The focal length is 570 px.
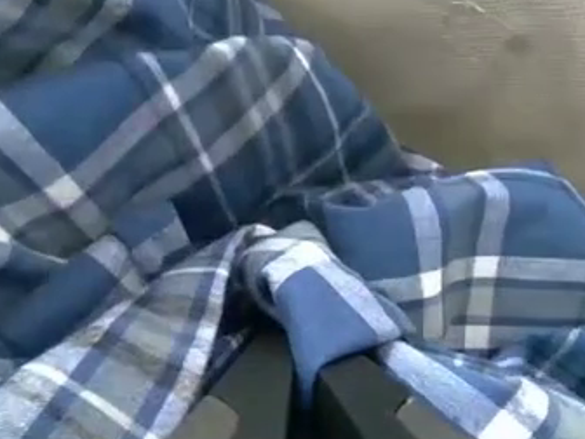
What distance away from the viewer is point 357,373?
3.16 inches

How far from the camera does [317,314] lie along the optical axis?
3.61 inches

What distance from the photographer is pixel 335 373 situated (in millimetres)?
81

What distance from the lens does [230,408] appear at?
6.8 cm

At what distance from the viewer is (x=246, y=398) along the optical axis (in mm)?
71

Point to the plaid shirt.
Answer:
(295, 291)

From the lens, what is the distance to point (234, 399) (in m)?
0.071
